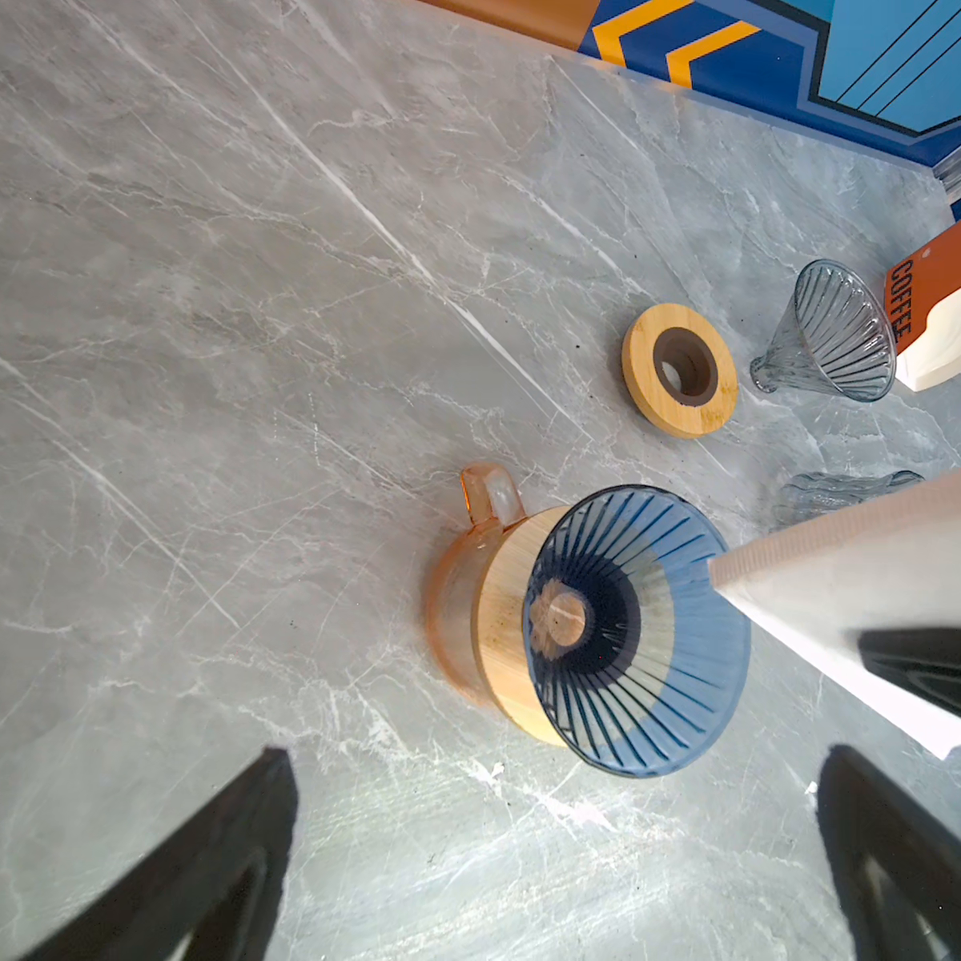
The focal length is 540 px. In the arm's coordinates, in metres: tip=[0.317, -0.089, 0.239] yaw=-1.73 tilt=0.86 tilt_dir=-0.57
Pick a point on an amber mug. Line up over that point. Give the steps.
Amber mug: at (449, 599)
Where the gripper would land: (379, 693)
Error right in the picture ≈ 0.030 m
Error up in the picture ≈ 0.045 m
Picture right, in the arm's axes = (cos(yaw), sin(yaw)) = (cos(-1.73), sin(-1.73)) = (-0.159, -0.987)
Picture up, in the arm's axes = (-sin(yaw), cos(yaw)) = (0.987, -0.159)
Move = error right × picture right + error up × picture up = 0.030 × (-0.159, -0.987) + 0.045 × (0.987, -0.159) = (0.040, -0.037) m
New position = tip + move = (0.317, -0.089) + (0.040, -0.037) = (0.357, -0.126) m
Distance to move = √(0.040² + (-0.037)²) = 0.054 m
Lined up already (within 0.02 m)? 0.054 ≥ 0.02, so no
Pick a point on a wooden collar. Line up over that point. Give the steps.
Wooden collar: at (499, 633)
Where the gripper would land: (379, 693)
Error right in the picture ≈ 0.033 m
Error up in the picture ≈ 0.026 m
Picture right, in the arm's axes = (cos(yaw), sin(yaw)) = (cos(-1.73), sin(-1.73)) = (-0.159, -0.987)
Picture up, in the arm's axes = (-sin(yaw), cos(yaw)) = (0.987, -0.159)
Move = error right × picture right + error up × picture up = 0.033 × (-0.159, -0.987) + 0.026 × (0.987, -0.159) = (0.020, -0.037) m
New position = tip + move = (0.317, -0.089) + (0.020, -0.037) = (0.337, -0.126) m
Distance to move = √(0.020² + (-0.037)²) = 0.042 m
Lined up already (within 0.02 m)? 0.042 ≥ 0.02, so no
